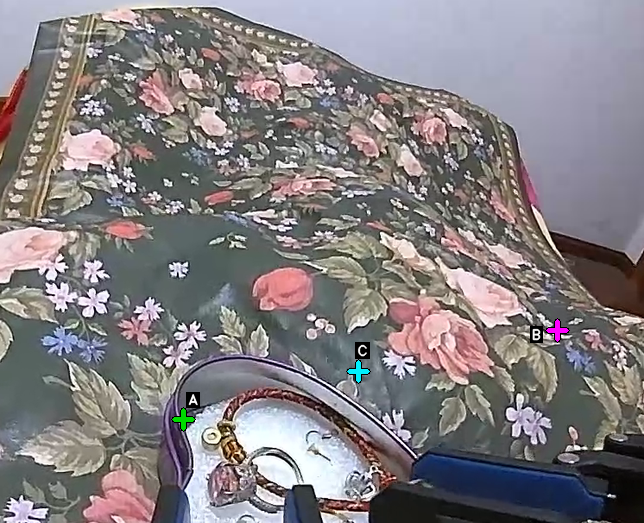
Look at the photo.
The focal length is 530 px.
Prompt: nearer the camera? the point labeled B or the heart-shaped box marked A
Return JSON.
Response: {"result": "heart-shaped box marked A"}

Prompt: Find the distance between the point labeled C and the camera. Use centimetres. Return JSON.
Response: {"result_cm": 22.0}

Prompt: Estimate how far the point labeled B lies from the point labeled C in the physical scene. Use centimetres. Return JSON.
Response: {"result_cm": 15.9}

